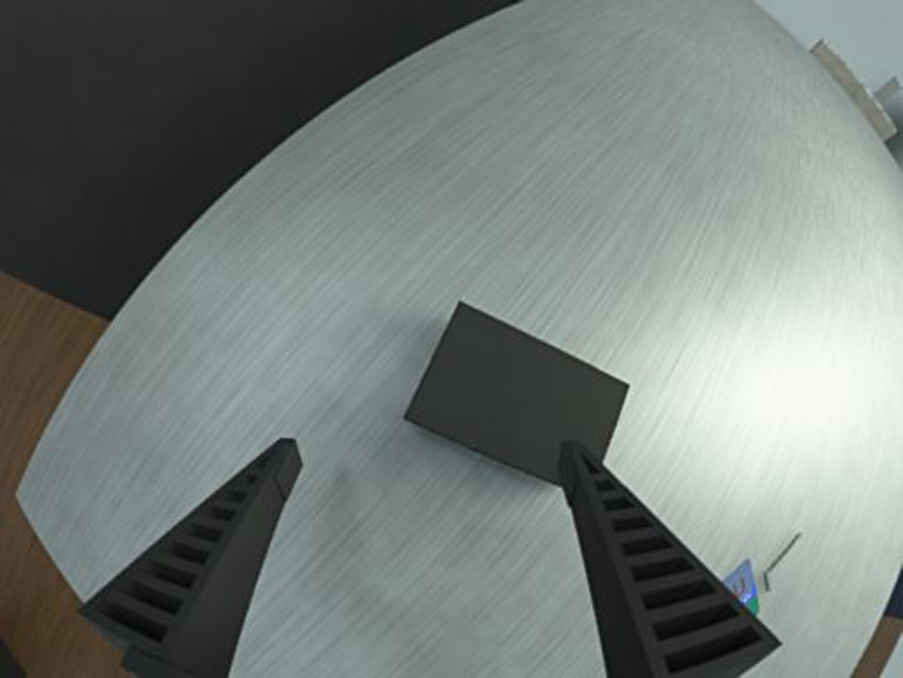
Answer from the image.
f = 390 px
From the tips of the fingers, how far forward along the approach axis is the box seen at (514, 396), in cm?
About 2.8 cm.
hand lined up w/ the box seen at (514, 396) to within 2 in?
Yes.
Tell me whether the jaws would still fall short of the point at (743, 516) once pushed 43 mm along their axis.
No.
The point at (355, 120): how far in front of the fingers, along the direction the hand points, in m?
About 0.135 m.
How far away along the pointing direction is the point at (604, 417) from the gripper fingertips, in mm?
About 26 mm.
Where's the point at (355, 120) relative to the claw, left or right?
Left.
